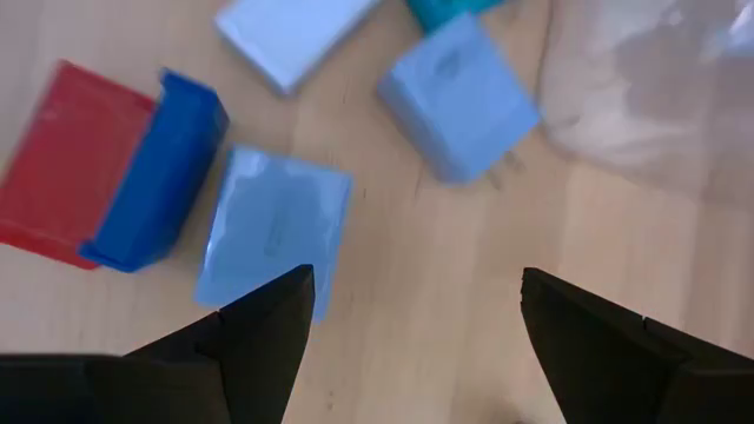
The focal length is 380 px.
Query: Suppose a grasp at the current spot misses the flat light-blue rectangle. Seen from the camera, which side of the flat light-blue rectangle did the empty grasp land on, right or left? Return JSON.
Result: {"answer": "right"}
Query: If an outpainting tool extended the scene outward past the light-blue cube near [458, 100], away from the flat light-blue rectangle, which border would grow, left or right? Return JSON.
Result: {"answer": "right"}
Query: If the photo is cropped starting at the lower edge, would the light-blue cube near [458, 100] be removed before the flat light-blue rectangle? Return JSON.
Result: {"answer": "no"}
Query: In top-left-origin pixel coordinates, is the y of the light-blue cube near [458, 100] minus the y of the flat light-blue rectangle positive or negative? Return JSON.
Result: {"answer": "negative"}
